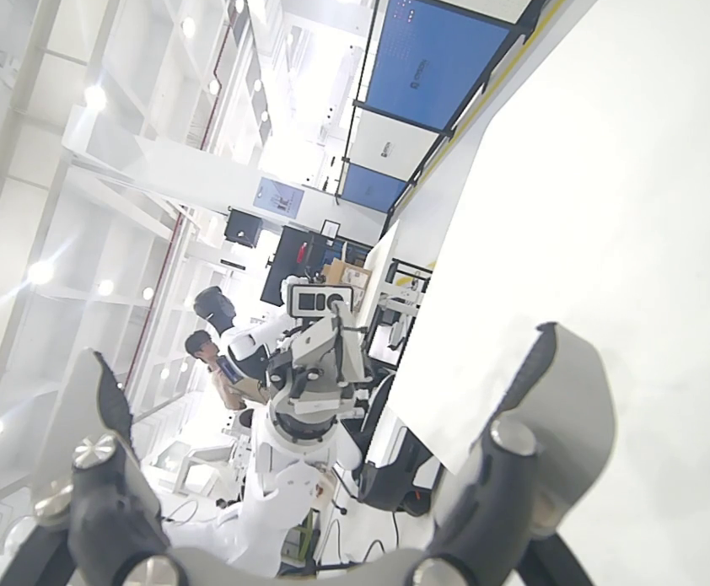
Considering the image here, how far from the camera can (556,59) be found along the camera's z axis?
57.7 cm

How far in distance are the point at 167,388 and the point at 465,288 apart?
7.028 m

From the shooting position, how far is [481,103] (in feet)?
11.624

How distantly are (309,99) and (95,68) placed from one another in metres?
3.128

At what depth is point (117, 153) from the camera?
5.060 meters

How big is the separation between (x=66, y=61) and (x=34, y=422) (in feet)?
15.600

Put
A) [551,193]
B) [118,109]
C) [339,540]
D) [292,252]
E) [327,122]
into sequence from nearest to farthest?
1. [551,193]
2. [339,540]
3. [292,252]
4. [118,109]
5. [327,122]

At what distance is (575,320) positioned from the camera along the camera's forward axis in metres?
0.336

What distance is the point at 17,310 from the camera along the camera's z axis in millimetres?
3898

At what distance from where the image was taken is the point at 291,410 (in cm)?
31.8

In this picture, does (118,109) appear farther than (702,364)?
Yes

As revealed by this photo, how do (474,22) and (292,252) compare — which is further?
(292,252)

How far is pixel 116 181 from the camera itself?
5.209m

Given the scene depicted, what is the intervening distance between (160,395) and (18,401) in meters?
2.240

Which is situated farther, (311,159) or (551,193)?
(311,159)

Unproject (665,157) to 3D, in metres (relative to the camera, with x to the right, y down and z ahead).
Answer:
(0.222, -0.095, 0.315)

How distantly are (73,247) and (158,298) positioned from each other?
1785mm

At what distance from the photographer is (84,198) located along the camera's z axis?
4.827m

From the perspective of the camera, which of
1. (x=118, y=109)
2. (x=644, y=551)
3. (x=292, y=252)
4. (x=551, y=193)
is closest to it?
(x=644, y=551)

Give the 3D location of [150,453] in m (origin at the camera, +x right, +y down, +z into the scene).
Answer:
(-3.536, 2.786, 5.956)

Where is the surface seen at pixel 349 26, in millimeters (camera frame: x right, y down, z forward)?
(-117, -3948, 6116)

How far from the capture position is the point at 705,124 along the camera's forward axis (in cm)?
29.4

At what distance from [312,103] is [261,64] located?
115.1 centimetres
